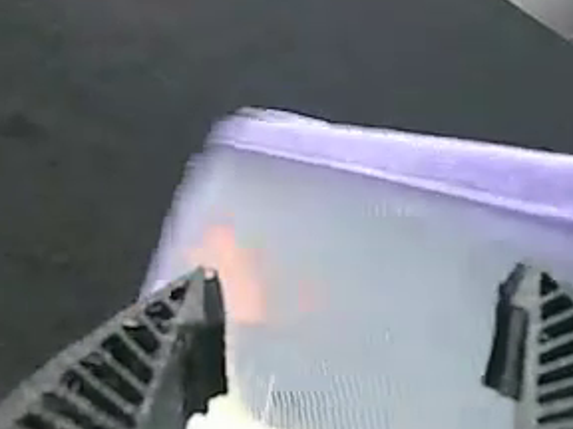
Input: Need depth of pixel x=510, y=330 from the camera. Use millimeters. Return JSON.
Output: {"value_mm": 124}
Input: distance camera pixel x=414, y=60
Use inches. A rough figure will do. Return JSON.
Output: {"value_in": 18}
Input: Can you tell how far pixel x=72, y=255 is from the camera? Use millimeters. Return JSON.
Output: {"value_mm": 343}
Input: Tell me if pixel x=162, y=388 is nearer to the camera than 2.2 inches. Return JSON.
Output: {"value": false}
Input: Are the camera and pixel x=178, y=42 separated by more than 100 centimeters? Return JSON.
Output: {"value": false}
